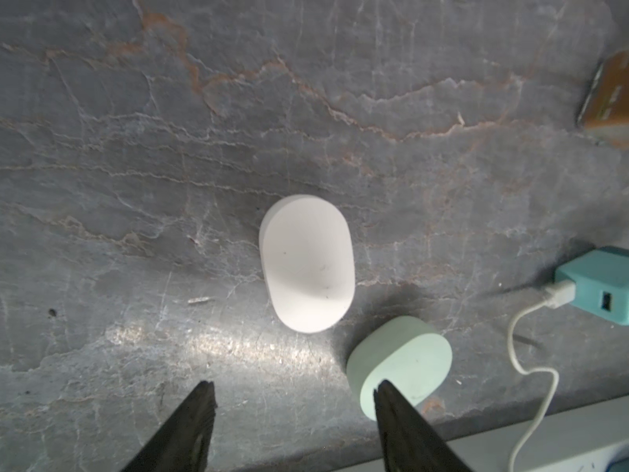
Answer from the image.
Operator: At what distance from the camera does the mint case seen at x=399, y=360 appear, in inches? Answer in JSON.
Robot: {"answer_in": 5.6}
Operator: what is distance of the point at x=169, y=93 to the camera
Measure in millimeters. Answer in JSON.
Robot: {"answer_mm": 105}
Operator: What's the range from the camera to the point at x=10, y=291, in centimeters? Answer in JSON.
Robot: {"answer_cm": 10.1}
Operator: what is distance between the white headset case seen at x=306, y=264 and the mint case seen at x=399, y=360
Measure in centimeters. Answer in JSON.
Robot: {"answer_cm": 7.3}
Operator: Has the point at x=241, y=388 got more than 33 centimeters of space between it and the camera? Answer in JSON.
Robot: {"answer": false}
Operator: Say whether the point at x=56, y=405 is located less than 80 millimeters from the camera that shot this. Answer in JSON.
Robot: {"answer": false}
